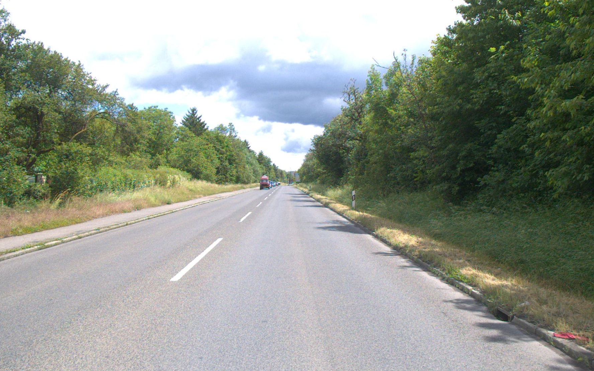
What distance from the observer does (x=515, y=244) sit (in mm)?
10550

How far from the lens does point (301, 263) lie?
10224 mm

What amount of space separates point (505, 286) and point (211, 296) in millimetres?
3881

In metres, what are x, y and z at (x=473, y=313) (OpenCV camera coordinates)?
(2.08, 1.44, 6.40)

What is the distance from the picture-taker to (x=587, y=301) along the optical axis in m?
6.94

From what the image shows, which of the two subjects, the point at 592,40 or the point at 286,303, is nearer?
the point at 286,303

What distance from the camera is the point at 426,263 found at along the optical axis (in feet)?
33.6

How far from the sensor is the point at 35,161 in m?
30.7

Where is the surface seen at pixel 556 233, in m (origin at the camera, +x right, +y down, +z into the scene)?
(5.58, 0.98, 11.66)

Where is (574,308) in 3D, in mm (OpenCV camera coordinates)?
(3241, 1371, 6334)

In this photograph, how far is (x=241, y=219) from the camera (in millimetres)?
21628

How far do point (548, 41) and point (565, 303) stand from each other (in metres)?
10.3

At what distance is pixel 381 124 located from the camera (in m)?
34.3

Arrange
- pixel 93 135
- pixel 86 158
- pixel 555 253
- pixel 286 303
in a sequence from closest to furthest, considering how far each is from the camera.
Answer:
pixel 286 303 → pixel 555 253 → pixel 86 158 → pixel 93 135

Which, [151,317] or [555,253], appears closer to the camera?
[151,317]

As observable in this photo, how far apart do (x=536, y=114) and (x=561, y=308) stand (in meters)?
8.39

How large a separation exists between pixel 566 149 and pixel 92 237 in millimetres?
13259

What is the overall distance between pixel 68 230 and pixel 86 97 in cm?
1177

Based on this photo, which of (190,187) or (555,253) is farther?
(190,187)

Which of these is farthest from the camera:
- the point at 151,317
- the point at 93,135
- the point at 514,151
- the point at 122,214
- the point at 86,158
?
the point at 93,135

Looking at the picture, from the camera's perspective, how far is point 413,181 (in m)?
29.9

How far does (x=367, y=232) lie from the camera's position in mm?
16998

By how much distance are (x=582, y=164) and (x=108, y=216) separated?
19.5 meters
